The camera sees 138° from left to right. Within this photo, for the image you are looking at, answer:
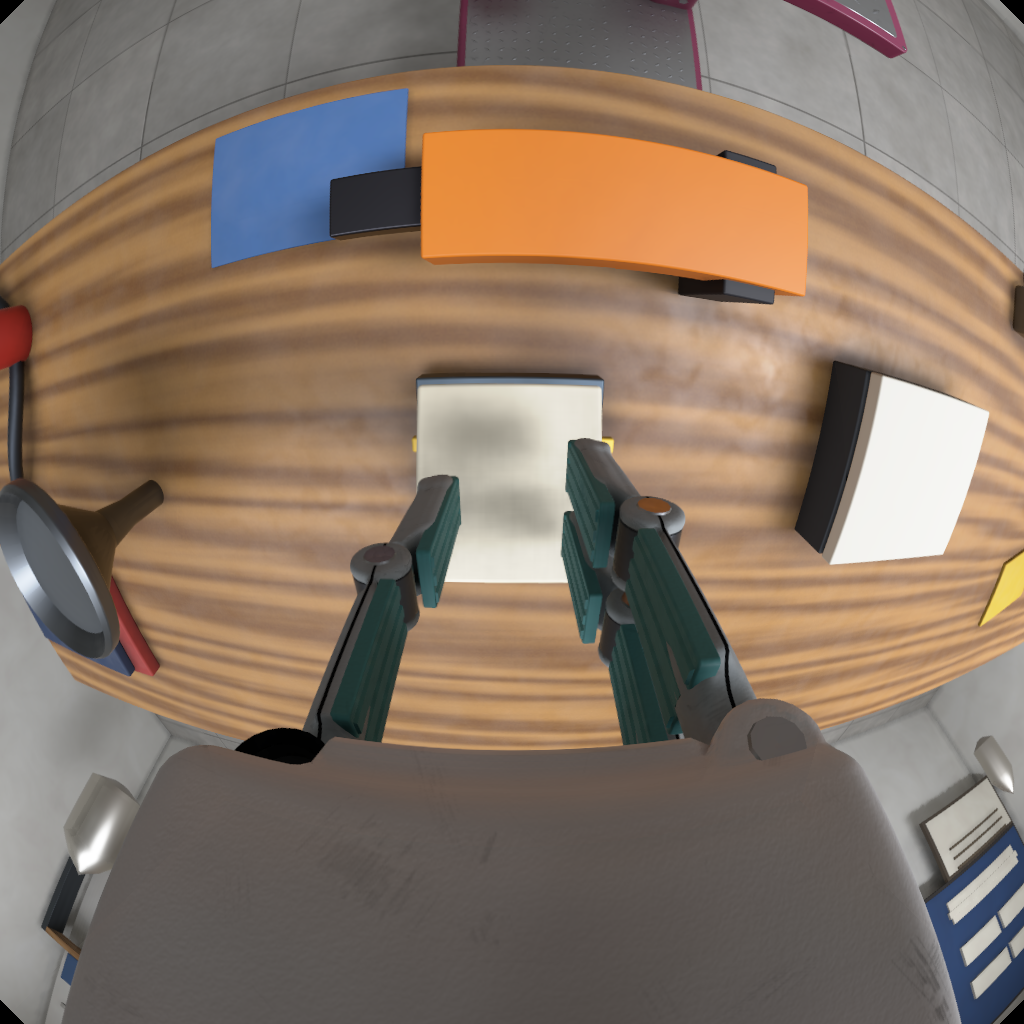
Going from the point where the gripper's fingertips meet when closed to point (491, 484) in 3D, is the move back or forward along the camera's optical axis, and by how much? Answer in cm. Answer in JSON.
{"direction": "forward", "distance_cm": 3.5}

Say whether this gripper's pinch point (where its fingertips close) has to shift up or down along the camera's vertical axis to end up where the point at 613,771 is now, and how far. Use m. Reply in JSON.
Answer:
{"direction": "down", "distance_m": 0.023}

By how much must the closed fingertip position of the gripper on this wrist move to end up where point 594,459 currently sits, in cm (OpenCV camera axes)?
(2.3, -1.9, -1.4)

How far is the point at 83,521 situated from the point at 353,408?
0.270 m

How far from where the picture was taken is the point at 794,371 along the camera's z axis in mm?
310

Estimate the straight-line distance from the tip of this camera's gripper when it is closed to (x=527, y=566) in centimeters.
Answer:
4.2

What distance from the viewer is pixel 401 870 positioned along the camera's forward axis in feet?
0.082

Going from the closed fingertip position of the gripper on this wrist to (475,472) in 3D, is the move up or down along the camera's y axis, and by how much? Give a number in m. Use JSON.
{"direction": "up", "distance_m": 0.019}

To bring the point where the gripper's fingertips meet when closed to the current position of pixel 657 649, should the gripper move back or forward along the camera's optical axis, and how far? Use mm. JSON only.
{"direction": "back", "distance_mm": 64}

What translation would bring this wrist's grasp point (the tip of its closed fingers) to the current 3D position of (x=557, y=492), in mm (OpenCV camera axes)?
(18, -12, 36)

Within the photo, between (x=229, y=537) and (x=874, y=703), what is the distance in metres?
1.098

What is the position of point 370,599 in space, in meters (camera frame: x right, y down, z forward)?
(-0.029, 0.018, 0.084)

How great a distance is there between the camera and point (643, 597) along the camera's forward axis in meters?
0.077

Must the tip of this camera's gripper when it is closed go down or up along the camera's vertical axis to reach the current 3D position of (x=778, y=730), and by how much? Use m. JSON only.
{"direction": "down", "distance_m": 0.021}

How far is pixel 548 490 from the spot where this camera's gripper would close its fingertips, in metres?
0.040

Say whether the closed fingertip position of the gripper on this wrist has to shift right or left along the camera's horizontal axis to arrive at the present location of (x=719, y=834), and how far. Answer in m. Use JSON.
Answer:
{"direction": "right", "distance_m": 0.018}

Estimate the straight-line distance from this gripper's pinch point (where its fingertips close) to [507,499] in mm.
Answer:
37

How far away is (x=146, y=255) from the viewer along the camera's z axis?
0.810ft

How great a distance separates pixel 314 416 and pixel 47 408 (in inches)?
17.33

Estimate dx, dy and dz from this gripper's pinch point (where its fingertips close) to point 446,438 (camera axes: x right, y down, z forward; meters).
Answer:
(-0.026, -0.033, 0.034)
